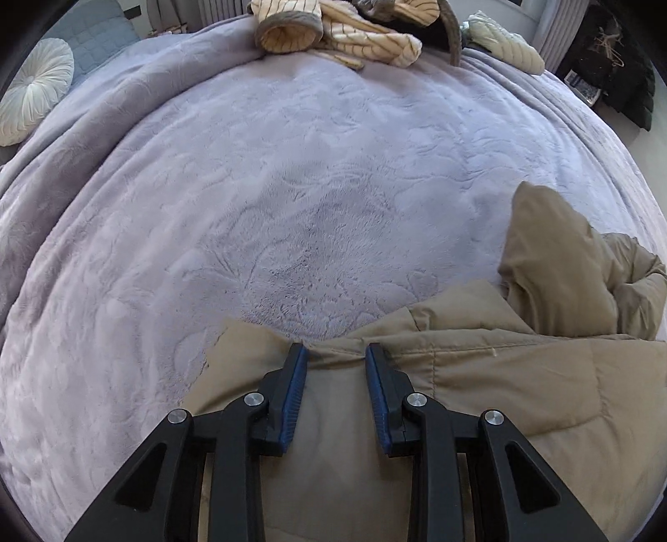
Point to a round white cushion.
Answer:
(35, 89)

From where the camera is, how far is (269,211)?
17.1 centimetres

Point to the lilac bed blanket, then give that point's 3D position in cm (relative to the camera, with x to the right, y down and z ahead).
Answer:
(291, 187), at (-3.2, -7.0, 17.9)

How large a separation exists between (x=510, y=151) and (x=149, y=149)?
0.413 metres

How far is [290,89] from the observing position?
0.250 m

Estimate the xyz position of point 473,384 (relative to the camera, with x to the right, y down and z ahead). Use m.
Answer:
(0.063, 0.046, 0.098)

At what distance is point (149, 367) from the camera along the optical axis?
13.1cm

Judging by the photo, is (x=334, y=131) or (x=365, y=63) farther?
(x=365, y=63)

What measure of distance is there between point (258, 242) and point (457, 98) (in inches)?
13.23

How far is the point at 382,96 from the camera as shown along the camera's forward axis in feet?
0.801

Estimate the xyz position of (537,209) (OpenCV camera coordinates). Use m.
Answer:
(0.115, -0.042, 0.108)

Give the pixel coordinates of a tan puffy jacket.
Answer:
[520, 383]

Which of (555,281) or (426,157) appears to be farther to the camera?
(426,157)

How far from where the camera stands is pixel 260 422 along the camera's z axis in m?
0.070

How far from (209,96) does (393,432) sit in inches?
15.41

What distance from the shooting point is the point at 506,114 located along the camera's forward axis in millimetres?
256

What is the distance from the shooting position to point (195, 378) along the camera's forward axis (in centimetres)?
13.0

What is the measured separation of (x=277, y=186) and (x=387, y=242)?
0.300 ft

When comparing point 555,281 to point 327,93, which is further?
point 327,93

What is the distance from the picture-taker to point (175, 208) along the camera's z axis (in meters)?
0.178

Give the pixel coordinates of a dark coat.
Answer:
[616, 62]
